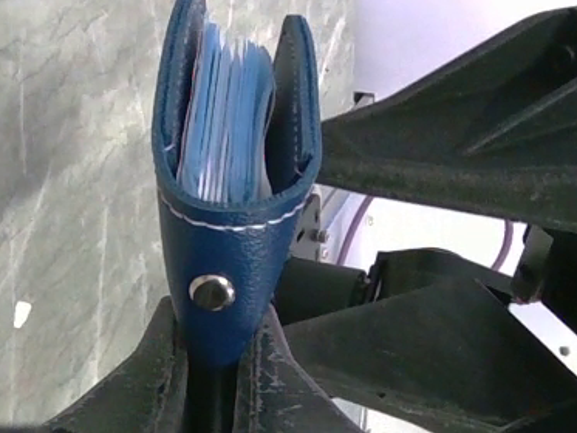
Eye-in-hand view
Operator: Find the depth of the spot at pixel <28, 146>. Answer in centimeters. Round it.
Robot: Roughly 22 cm.
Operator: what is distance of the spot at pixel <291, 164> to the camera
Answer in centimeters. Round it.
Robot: The camera is 11 cm from the spot at pixel <291, 164>.
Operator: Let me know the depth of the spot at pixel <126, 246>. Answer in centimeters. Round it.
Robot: 29 cm from the camera.
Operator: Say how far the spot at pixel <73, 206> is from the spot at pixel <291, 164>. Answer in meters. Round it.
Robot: Approximately 0.17 m.
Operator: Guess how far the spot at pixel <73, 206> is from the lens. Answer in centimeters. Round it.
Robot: The spot at pixel <73, 206> sits about 25 cm away.
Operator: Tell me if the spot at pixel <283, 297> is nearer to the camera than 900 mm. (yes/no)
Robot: Yes
